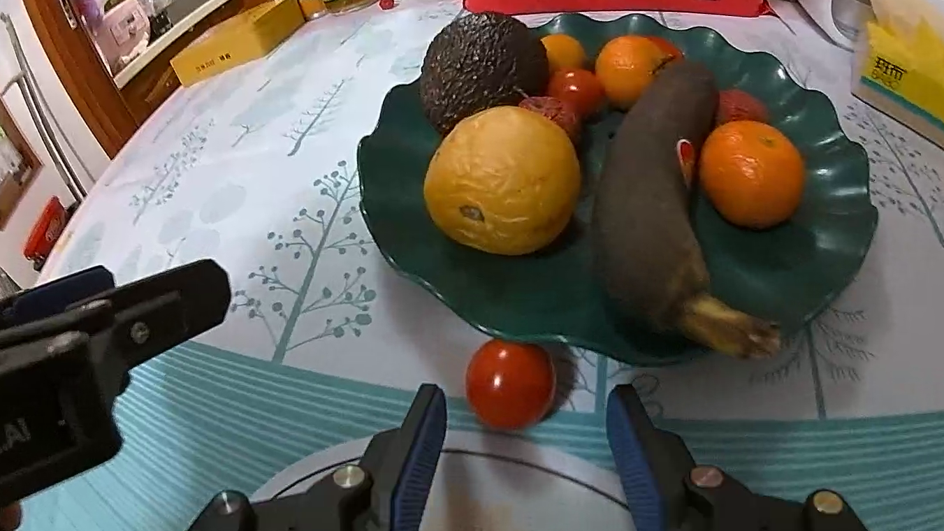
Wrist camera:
Q: Given a maximum jaw aperture of 6 cm, is the loose red tomato at 511,384 too wide to be grasped between the jaws?
A: no
Q: I need the loose red tomato at 511,384 at the blackened banana. Do I move it left or right in the picture?
A: right
Q: In comparison to the loose red tomato at 511,384, how is the avocado placed relative to the camera: closer or farther?
A: farther
